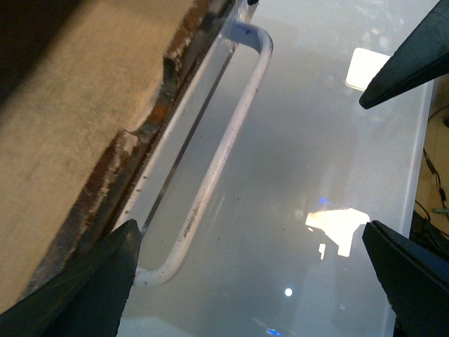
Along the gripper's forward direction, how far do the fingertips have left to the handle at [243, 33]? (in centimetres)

Around 12.3 cm.

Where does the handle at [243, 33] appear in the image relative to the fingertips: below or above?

Above.

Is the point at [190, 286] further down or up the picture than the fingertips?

Down.

